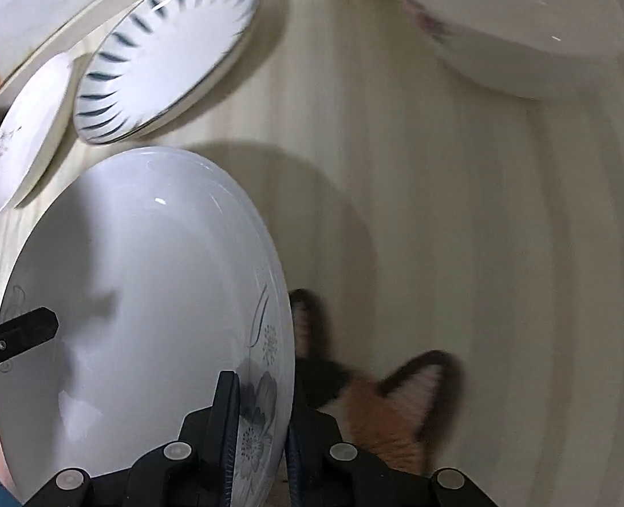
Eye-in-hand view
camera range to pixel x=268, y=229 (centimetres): 17.0
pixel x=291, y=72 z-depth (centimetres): 18.8
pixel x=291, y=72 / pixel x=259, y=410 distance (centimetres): 17.7
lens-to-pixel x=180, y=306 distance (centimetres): 14.9
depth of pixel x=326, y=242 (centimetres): 15.9
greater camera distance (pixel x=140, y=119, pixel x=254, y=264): pixel x=140, y=119
